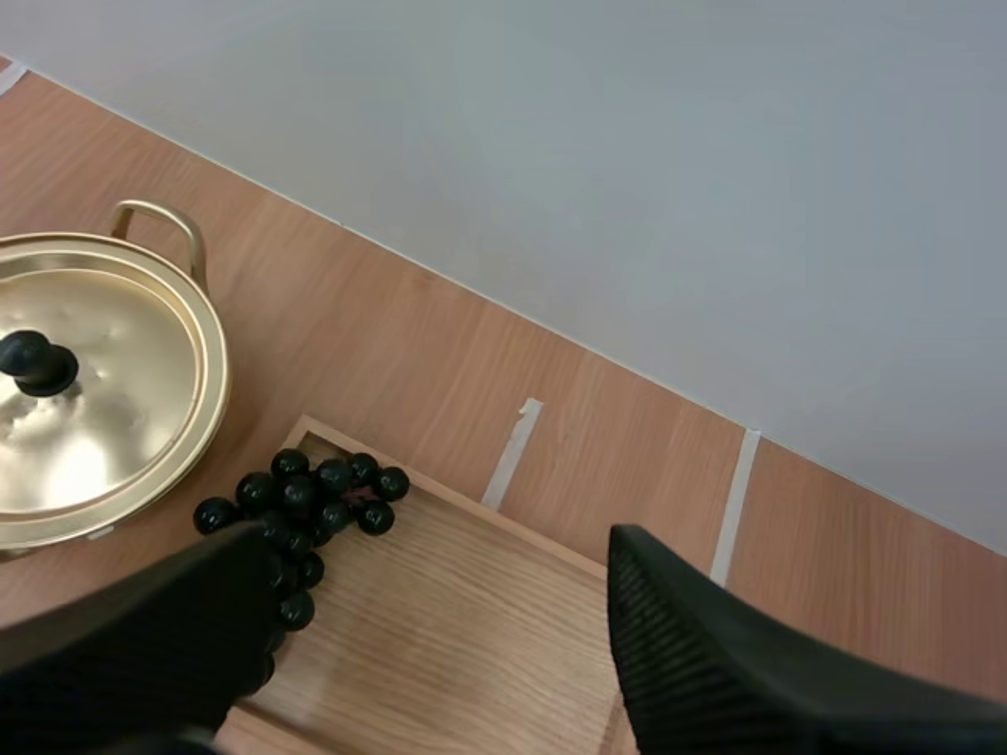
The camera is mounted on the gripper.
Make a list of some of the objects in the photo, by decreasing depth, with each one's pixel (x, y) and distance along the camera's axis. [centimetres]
- wooden tray: [460, 628]; 36.1 cm
- gold pot: [115, 381]; 31.0 cm

